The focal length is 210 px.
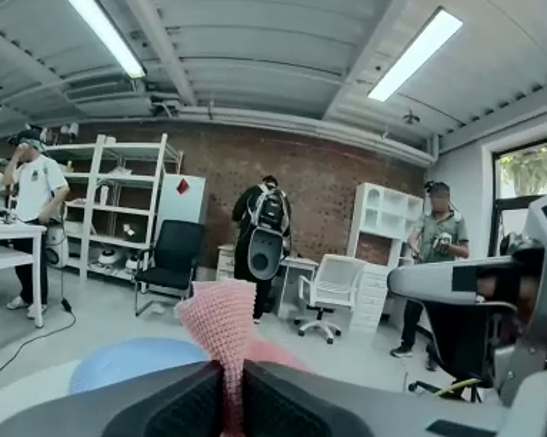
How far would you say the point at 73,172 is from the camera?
2.489m

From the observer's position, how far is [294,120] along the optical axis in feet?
8.703

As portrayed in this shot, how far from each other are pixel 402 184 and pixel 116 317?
13.216 ft

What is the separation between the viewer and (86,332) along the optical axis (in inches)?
41.60

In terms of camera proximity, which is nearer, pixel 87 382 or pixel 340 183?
pixel 87 382

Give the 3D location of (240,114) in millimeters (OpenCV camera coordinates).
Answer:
(-369, -1300, 2606)

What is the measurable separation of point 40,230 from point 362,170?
367.9 cm

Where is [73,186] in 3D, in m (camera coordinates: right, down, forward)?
(-3.044, -0.635, 2.505)

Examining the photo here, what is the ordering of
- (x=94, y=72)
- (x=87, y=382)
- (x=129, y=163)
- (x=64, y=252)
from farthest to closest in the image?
(x=129, y=163), (x=94, y=72), (x=64, y=252), (x=87, y=382)

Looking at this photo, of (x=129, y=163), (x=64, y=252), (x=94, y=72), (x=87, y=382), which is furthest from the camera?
(x=129, y=163)

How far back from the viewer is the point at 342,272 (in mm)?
1989

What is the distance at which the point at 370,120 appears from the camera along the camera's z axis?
2.946 m

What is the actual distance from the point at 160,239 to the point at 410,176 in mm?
3637

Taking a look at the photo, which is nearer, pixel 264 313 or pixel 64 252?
pixel 64 252

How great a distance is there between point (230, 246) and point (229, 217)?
1.826 ft

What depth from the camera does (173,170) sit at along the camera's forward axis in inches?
110.55

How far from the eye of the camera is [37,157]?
1.025 metres

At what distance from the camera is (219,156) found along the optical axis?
116.12 inches

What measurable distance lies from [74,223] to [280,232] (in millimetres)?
2643

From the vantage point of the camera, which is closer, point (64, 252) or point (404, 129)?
point (64, 252)

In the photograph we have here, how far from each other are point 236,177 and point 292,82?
139.2 cm

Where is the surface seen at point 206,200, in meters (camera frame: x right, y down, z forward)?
(-0.836, -0.240, 2.647)

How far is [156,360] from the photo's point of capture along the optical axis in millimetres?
278
